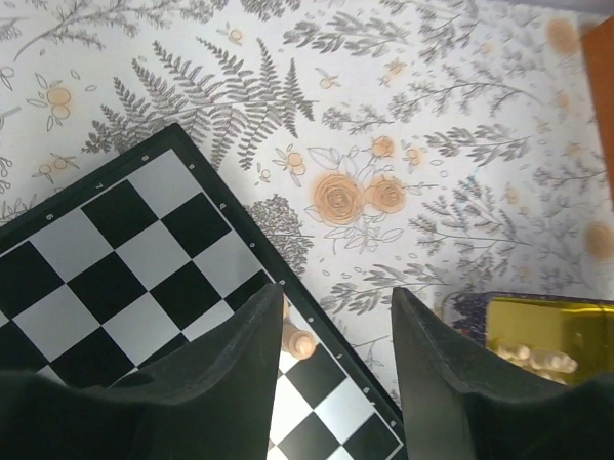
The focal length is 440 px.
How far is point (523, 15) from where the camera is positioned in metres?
0.403

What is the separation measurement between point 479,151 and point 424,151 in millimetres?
53

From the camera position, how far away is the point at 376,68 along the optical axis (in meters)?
0.355

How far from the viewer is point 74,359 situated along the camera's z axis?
0.260m

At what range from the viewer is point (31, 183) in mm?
283

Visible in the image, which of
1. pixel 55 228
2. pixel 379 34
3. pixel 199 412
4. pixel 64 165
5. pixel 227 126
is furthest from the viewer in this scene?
pixel 379 34

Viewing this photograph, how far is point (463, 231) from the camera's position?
1.165ft

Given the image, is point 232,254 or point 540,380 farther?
point 232,254

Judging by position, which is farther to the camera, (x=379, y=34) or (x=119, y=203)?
(x=379, y=34)

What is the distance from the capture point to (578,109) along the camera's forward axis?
406mm

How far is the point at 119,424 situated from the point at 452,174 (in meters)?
0.349

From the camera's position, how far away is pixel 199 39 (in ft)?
1.054

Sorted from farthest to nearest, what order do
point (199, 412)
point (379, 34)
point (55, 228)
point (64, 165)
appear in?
point (379, 34) > point (64, 165) > point (55, 228) > point (199, 412)

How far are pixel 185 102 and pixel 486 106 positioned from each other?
25.1 centimetres

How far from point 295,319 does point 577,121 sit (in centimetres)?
33.3

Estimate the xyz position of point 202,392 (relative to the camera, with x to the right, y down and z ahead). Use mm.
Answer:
(-15, 24, 65)

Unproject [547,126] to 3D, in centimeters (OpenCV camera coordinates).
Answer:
(22.5, -9.7, 39.3)

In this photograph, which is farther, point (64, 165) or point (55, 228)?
point (64, 165)

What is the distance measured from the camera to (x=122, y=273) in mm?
273

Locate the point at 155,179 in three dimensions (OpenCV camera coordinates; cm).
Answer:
(-9.4, -3.1, 28.5)

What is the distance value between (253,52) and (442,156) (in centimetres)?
16.9

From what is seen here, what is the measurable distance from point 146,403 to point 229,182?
27.3cm

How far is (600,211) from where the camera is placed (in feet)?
1.299
